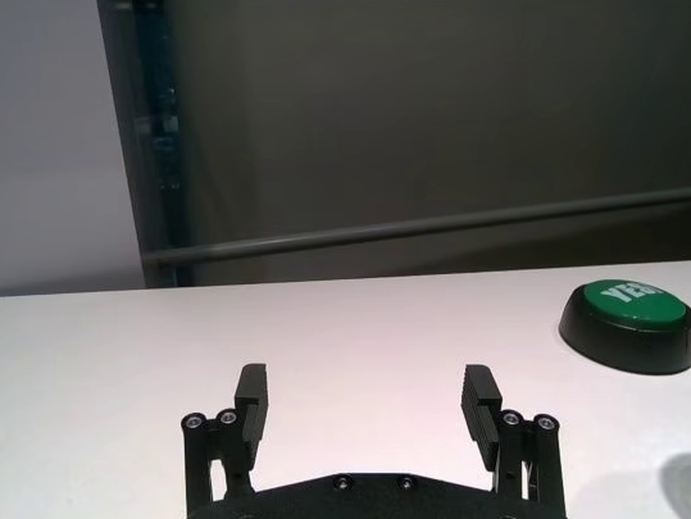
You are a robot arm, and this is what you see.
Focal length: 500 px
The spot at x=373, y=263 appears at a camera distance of 0.95 m.
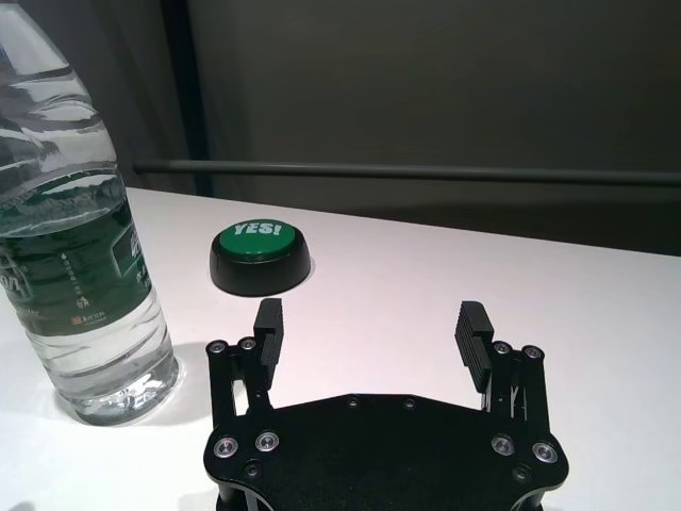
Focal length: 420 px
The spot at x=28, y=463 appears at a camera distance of 0.22 m.
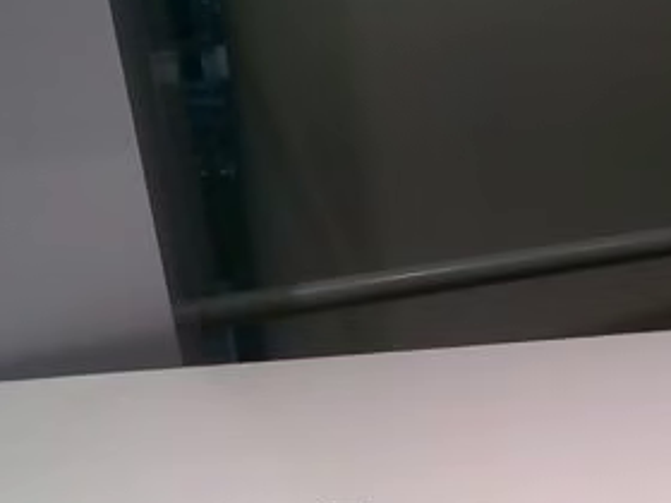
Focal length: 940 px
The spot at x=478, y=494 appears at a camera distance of 0.37 m.
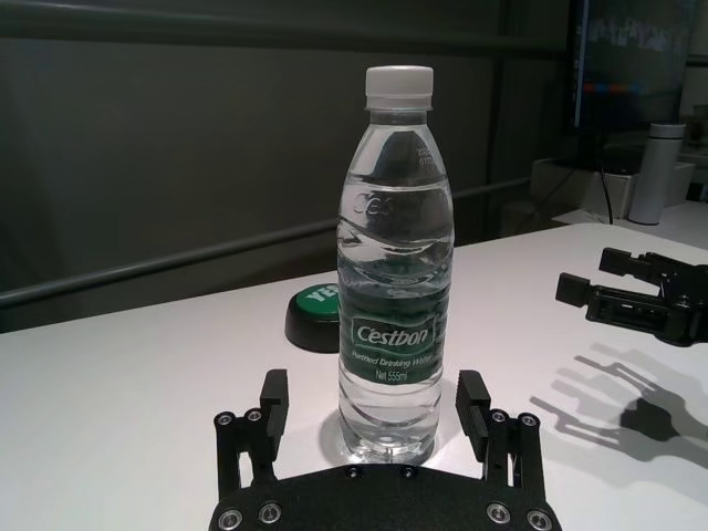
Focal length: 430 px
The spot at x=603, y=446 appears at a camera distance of 0.28 m.
